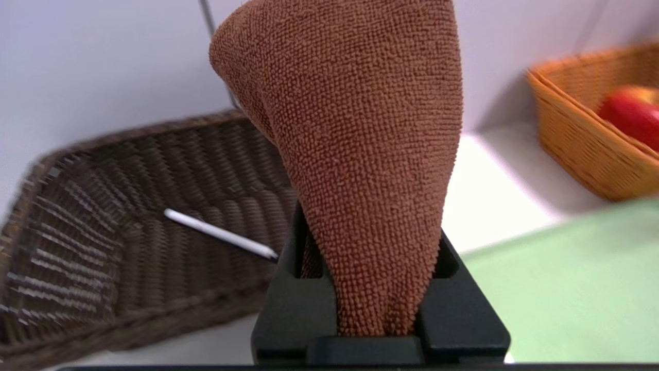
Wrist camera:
farther one between the surface at (453, 192) and the surface at (557, 288) = the surface at (453, 192)
the white pen near (219, 233) camera distance = 33 cm
closest to lens, the surface at (126, 207) or the surface at (52, 123) = the surface at (52, 123)
est. distance the surface at (52, 123) to the white pen near (219, 233) = 17 cm
distance camera to the surface at (88, 62) = 26 cm
the surface at (584, 258) z-depth = 30 cm
